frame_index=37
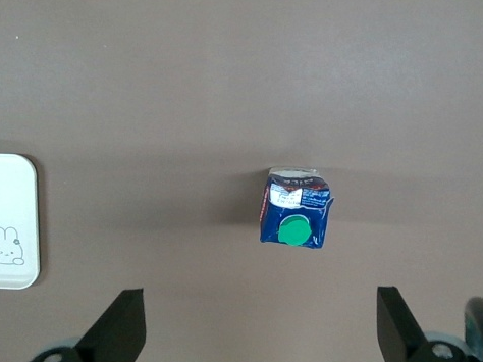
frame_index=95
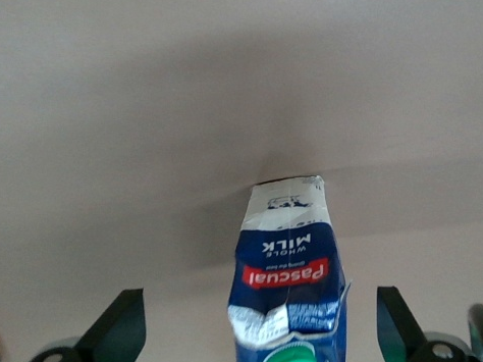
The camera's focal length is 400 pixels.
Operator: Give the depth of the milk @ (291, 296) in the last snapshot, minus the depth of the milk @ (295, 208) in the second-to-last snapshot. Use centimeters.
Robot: -18.6 cm.
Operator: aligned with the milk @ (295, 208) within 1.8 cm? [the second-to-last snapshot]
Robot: Nope.
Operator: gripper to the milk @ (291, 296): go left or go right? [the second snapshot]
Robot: Right.
